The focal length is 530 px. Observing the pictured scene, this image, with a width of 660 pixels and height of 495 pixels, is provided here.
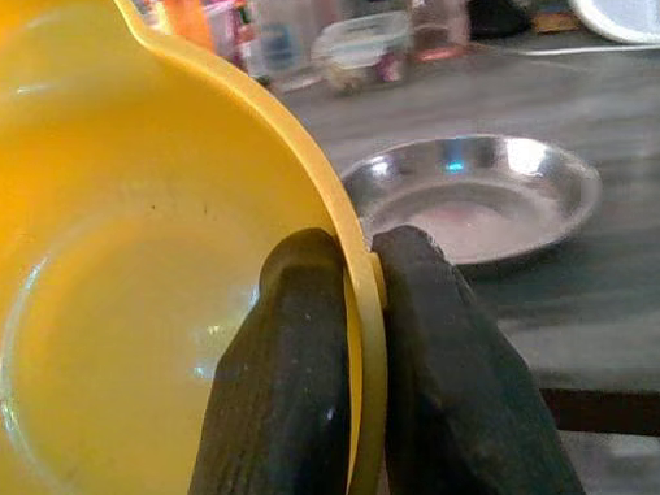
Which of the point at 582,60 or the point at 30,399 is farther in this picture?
the point at 582,60

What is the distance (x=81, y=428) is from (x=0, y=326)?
37 millimetres

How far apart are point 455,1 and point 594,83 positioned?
0.774ft

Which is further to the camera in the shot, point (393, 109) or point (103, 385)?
point (393, 109)

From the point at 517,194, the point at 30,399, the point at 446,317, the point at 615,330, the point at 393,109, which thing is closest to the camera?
the point at 446,317

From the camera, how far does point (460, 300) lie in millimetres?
70

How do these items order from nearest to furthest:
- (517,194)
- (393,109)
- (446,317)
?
(446,317) < (517,194) < (393,109)

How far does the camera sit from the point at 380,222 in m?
0.337

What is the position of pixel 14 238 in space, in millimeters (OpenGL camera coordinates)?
(-85, 2, -138)

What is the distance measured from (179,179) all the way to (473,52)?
0.616 meters

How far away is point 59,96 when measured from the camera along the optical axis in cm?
12.1

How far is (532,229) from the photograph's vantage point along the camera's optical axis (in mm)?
305

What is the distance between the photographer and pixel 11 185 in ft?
0.438

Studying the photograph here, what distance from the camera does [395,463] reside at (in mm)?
69

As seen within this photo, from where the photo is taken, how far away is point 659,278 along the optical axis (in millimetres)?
269

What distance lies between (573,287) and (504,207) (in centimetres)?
7.6

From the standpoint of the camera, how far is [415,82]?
60.4cm

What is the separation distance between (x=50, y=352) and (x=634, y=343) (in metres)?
0.233

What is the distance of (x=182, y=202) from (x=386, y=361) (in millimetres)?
76

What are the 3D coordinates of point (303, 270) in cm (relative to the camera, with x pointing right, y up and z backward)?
(-0.4, -0.3, -7.2)

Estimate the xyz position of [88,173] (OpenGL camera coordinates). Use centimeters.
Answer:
(-6.2, 1.9, -13.2)

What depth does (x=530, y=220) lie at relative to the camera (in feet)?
1.023
